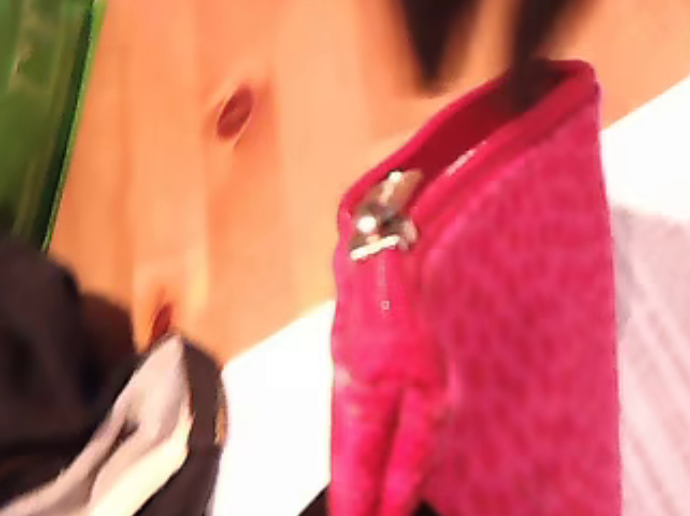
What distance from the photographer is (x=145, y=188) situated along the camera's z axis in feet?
1.649

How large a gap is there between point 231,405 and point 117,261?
11.3 centimetres

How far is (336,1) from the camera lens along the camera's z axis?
1.545 feet

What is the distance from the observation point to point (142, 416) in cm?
43.2

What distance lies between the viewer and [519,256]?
16.2 cm

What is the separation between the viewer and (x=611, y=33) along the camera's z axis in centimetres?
39.0

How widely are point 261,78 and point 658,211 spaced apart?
0.212 m

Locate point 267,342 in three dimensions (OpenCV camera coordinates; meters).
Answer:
(-0.035, 0.038, 0.432)

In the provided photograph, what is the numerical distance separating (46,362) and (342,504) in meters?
0.340

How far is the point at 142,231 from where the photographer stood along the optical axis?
1.623ft

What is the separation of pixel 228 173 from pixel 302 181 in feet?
0.147

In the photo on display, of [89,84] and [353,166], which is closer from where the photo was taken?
[353,166]

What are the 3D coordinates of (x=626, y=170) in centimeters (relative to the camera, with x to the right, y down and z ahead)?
(10.6, -3.3, 36.9)

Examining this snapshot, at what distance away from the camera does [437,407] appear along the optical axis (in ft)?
0.337

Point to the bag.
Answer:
[491,327]

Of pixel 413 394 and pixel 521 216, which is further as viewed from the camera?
pixel 521 216

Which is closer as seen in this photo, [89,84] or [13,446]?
[13,446]

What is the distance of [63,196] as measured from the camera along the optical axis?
1.751 ft
